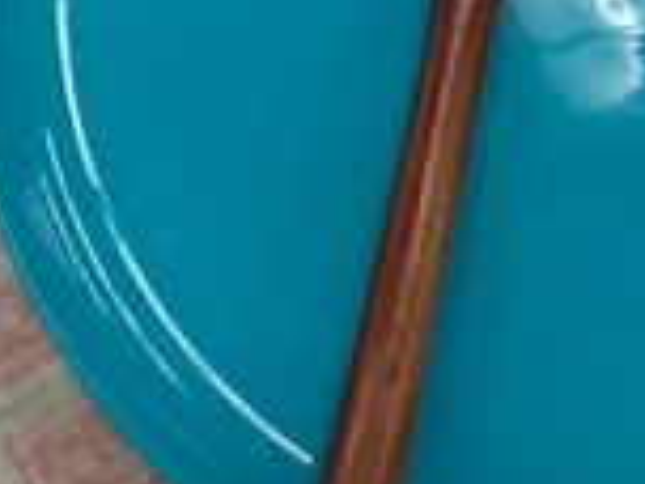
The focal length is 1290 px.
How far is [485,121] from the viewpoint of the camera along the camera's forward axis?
17.6 cm

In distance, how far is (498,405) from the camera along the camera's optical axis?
172 millimetres

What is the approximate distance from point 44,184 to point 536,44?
0.225 ft

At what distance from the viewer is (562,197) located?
0.572ft

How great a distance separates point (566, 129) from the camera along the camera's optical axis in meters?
0.175

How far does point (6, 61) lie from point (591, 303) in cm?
8.4

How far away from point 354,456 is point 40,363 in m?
0.049

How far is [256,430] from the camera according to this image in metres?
0.171

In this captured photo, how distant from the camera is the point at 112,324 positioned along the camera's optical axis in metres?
0.172

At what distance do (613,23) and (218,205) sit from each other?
0.059 meters

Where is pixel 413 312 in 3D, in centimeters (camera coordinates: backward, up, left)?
(-16.3, -0.9, -1.1)

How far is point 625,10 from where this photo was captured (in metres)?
0.176

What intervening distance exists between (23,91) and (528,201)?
69mm

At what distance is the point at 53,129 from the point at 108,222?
1.4cm

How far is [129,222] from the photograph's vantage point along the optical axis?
0.575 ft

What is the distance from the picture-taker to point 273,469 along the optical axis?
0.558 ft

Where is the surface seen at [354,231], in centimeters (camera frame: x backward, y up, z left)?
(-17.5, 0.1, -0.4)

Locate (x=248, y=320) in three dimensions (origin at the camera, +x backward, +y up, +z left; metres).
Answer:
(-0.174, -0.011, 0.010)
